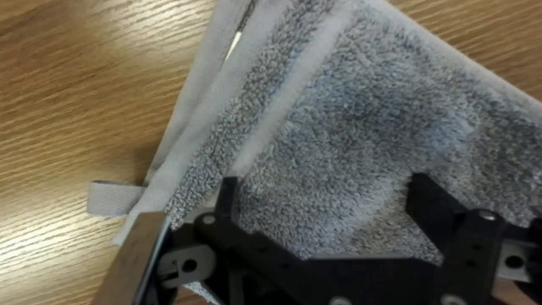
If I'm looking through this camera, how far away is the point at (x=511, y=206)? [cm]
16.0 cm
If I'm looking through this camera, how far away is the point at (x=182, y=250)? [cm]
10.9 cm
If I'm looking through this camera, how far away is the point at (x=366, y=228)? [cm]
16.9 cm
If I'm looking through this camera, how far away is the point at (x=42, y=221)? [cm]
19.6 cm
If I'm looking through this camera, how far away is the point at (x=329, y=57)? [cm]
14.6 cm
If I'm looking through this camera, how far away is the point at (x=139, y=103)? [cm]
17.1 cm
